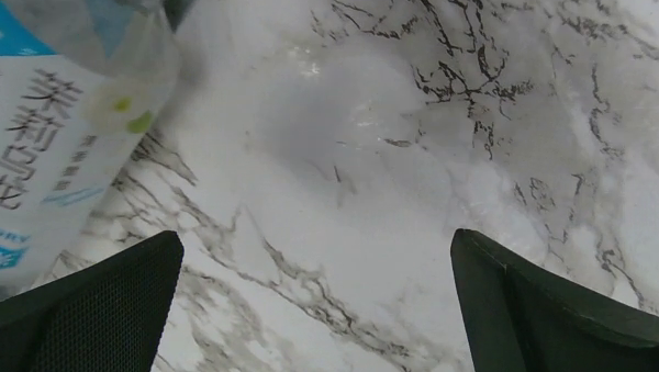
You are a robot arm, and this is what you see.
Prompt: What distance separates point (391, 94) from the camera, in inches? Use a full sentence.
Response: Seen from the camera, point (391, 94) lies at a depth of 6.7 inches.

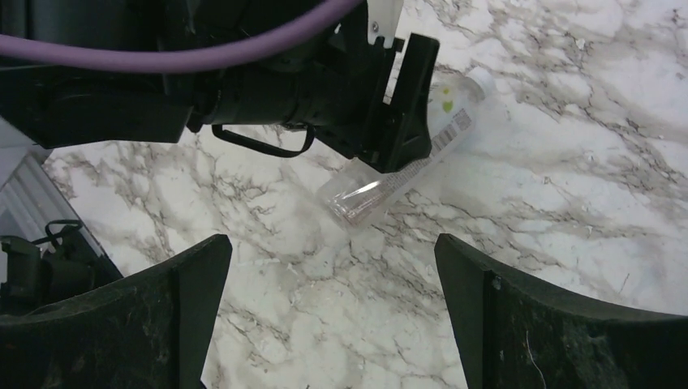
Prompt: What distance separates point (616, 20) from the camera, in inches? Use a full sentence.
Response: Seen from the camera, point (616, 20) lies at a depth of 14.0 inches.

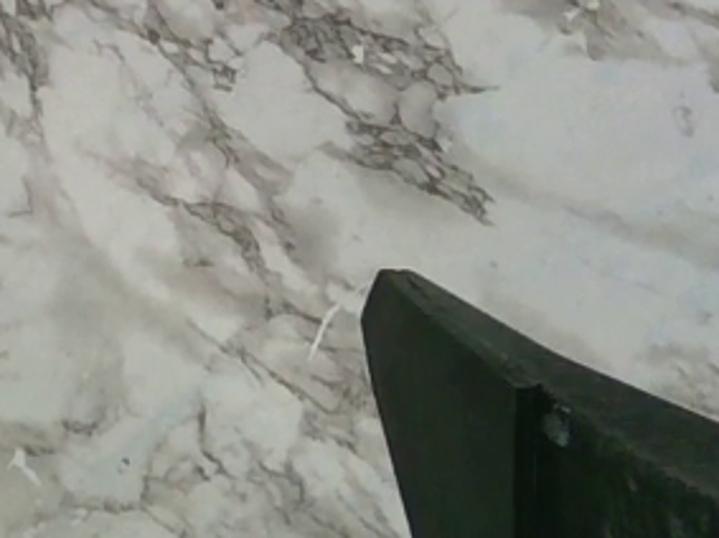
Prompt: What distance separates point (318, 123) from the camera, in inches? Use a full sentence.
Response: Seen from the camera, point (318, 123) lies at a depth of 18.6 inches.

